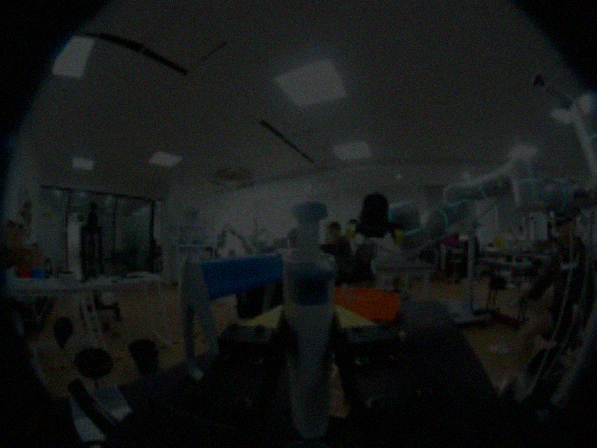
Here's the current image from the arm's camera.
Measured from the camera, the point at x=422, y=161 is eleven feet away.
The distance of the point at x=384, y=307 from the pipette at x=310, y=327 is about two feet.
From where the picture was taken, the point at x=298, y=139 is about nine feet away.
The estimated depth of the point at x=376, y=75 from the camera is five feet.
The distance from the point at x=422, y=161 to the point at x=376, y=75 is nine feet.
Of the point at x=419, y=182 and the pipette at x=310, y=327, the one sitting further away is the point at x=419, y=182.
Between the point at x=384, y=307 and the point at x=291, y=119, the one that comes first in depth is the point at x=384, y=307.
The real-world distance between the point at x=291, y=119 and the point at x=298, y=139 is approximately two feet.
